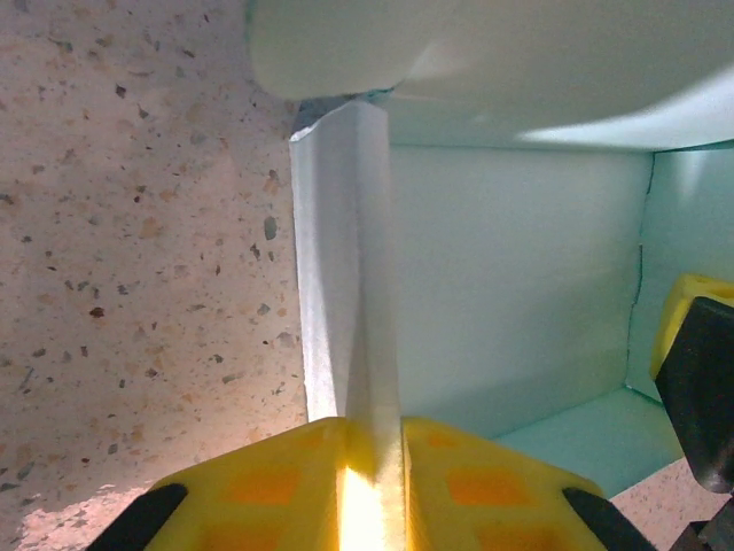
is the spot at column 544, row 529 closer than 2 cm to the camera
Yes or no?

No.

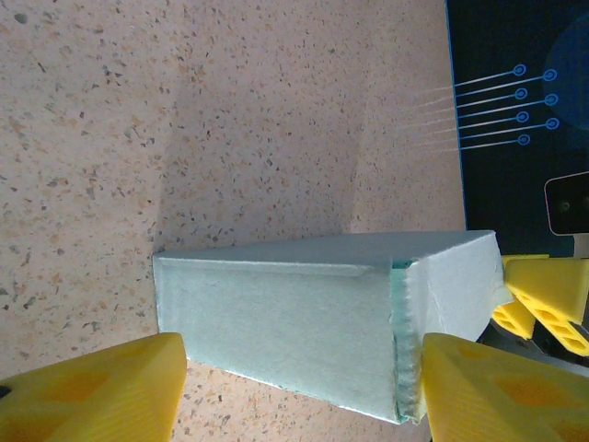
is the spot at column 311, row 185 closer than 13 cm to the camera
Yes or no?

No.

